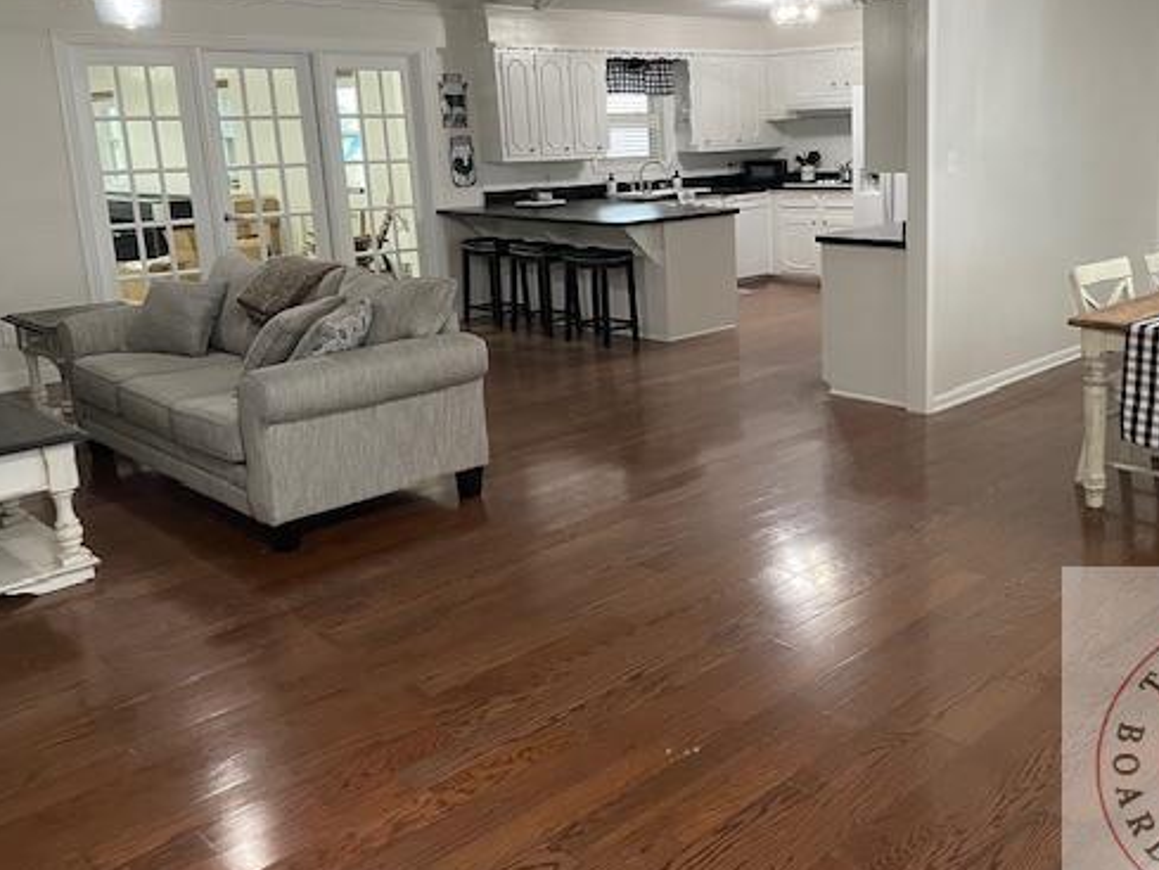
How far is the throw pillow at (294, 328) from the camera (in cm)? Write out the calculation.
Endpoints: (244, 368), (341, 299)
True size ≈ 43.2 cm
Apparent size = √((341 − 244)² + (368 − 299)²) = 119 px
Focal length ≈ 1160 px
Distance = focal length × true size ÷ apparent size = 1160 × 43.2 ÷ 119 = 421.1 cm
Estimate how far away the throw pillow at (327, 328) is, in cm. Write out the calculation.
Endpoints: (290, 359), (370, 300)
True size ≈ 35.8 cm
Apparent size = √((370 − 290)² + (359 − 300)²) = 99 px
Distance = focal length × true size ÷ apparent size = 1160 × 35.8 ÷ 99 = 419.5 cm
